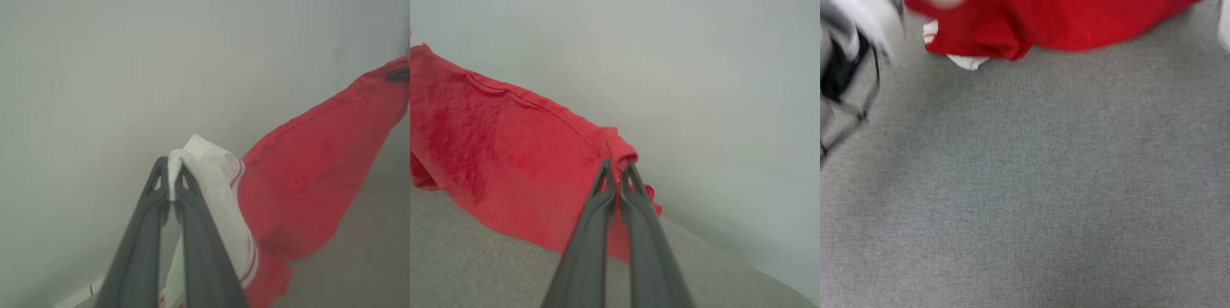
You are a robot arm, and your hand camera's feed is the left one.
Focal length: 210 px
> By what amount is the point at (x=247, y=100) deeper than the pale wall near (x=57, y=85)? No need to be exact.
around 184 mm
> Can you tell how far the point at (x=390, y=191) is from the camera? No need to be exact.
around 360 mm
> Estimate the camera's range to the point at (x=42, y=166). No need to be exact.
around 333 mm
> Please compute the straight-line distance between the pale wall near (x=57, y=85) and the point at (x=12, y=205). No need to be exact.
around 238 mm
